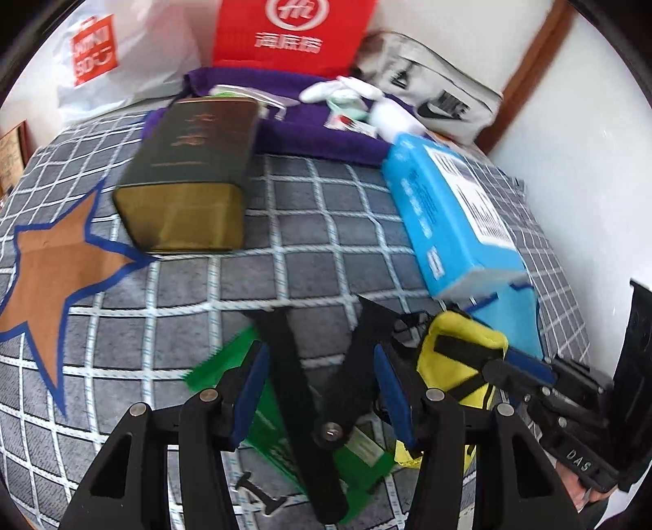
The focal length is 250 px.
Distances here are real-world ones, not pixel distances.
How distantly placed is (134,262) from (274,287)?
99 millimetres

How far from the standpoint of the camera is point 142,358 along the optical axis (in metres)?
0.109

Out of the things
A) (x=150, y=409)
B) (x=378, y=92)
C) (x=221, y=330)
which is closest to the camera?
(x=150, y=409)

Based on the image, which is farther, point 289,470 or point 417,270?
point 417,270

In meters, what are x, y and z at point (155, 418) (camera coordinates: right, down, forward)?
(-0.057, 0.047, 0.063)

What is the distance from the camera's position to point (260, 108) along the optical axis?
0.534ft

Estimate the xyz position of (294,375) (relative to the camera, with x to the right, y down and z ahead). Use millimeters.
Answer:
(-15, 51, 131)

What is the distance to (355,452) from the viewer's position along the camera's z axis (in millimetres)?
119

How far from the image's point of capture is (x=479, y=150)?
0.486m

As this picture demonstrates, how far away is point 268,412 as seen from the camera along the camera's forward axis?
0.115m

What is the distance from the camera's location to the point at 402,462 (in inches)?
4.57

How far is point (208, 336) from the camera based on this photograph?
128 millimetres

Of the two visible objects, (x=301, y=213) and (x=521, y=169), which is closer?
(x=301, y=213)

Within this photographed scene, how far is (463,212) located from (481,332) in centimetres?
9.0

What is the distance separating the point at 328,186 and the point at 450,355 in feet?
0.562

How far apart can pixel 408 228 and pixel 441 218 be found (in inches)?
1.78

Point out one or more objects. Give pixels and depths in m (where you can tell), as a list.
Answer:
- purple towel [310,135]: 0.204 m
- dark green tin [192,171]: 0.104 m
- green packet [269,412]: 0.115 m
- brown star [49,269]
- white Miniso bag [90,57]

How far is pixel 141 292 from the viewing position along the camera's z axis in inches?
5.01
